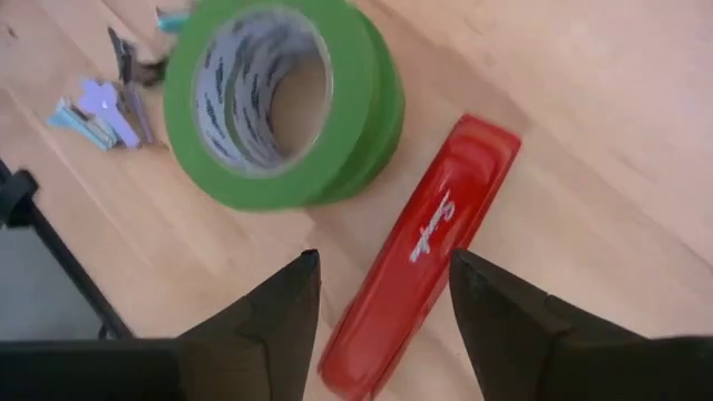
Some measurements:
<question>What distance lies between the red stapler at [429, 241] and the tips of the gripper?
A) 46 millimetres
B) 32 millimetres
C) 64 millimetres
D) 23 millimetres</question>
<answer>C</answer>
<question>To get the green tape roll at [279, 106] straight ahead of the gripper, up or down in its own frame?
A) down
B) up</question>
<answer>B</answer>
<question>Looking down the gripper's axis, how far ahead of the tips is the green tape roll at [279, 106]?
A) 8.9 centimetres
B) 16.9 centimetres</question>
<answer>B</answer>
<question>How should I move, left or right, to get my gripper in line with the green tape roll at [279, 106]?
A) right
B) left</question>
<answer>B</answer>
